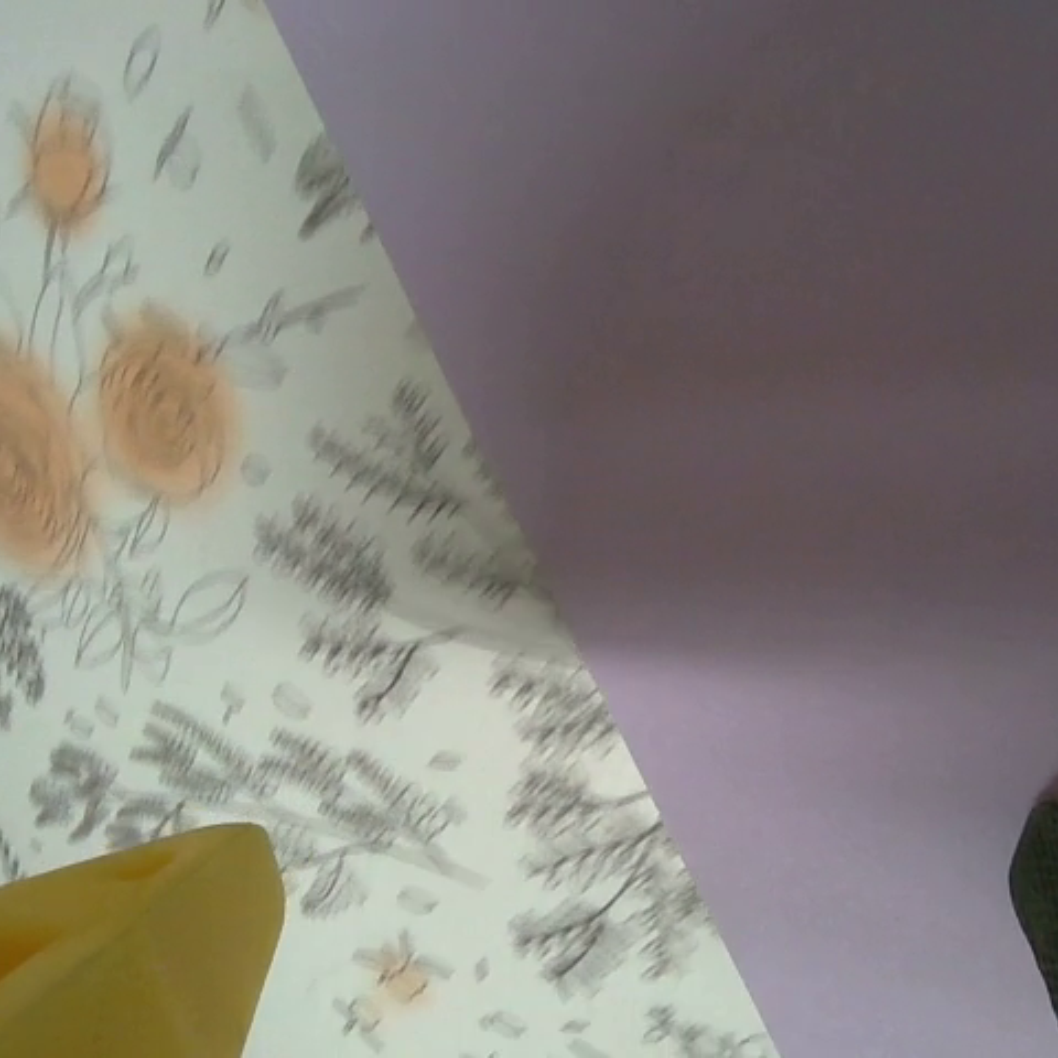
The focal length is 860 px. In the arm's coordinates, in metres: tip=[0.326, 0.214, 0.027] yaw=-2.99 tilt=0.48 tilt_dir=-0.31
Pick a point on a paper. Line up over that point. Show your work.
Paper: pixel (931, 397)
Spot straight below the gripper: (712, 787)
Offset right in the image ~ 0.024 m
Offset up in the image ~ 0.049 m
Image right, in the arm's axes = (cos(yaw), sin(yaw)) = (cos(-2.99), sin(-2.99)) = (-0.989, -0.151)
Image up, in the arm's axes = (-sin(yaw), cos(yaw)) = (0.151, -0.989)
Move = offset right * image right + offset up * image up = 0.024 * (-0.989, -0.151) + 0.049 * (0.151, -0.989) = (-0.016, -0.052) m
Goal = tip + move = (0.326, 0.214) + (-0.016, -0.052) = (0.310, 0.162) m
Distance to move = sqrt((-0.016)**2 + (-0.052)**2) = 0.054 m
Lined up already (within 0.02 m)? 0.054 >= 0.02, so no
